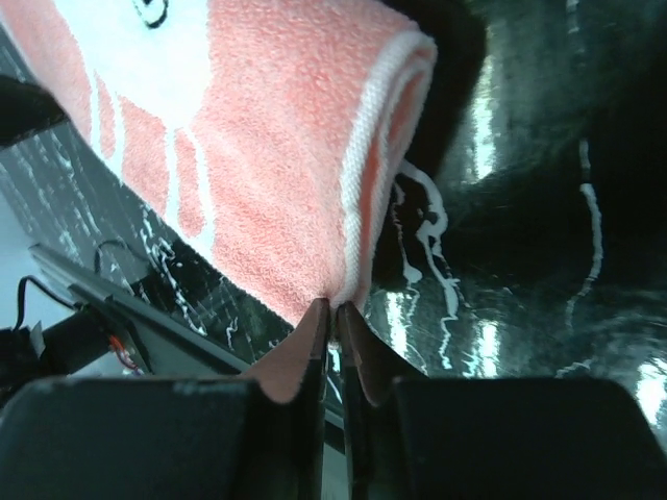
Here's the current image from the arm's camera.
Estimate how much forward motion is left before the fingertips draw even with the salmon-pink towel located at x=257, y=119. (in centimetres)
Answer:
3.1 cm
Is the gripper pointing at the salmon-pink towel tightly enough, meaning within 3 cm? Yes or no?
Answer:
no
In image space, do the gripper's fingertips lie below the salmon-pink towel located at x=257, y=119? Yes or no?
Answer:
yes
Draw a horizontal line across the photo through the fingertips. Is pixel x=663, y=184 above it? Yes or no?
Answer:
yes
